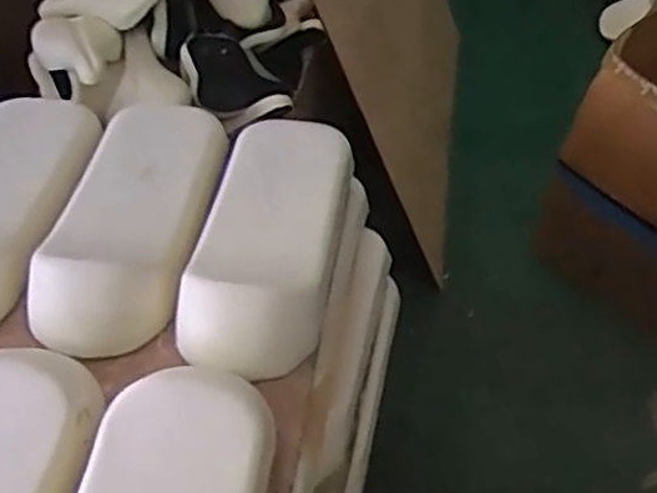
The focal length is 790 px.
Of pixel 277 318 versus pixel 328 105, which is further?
pixel 328 105

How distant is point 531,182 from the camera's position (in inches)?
65.75

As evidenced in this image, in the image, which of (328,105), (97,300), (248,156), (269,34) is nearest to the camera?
(97,300)

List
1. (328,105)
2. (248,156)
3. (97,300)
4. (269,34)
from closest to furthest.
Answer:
(97,300)
(248,156)
(269,34)
(328,105)

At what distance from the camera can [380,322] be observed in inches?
44.25

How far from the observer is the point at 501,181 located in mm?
1696

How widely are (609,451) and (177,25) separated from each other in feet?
3.713

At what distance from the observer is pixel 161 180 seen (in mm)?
1026

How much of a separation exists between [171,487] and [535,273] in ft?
3.787

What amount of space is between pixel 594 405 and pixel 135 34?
1.124 m

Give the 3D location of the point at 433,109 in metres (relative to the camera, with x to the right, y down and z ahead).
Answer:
(0.217, -0.283, 1.629)

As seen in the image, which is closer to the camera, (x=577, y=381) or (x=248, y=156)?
(x=248, y=156)

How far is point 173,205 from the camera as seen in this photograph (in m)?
0.978

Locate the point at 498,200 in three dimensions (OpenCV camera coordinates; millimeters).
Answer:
(371, -101, 1721)

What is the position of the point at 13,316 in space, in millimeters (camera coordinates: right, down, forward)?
(-350, 78, 884)

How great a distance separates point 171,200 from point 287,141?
0.197m

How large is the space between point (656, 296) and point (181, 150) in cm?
100.0

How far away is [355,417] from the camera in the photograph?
99.6cm

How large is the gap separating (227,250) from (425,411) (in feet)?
2.586

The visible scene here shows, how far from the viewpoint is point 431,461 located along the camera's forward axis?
1.491 meters

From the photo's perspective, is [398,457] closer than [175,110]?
No

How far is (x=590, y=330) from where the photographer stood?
64.56 inches

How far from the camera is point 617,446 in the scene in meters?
1.542
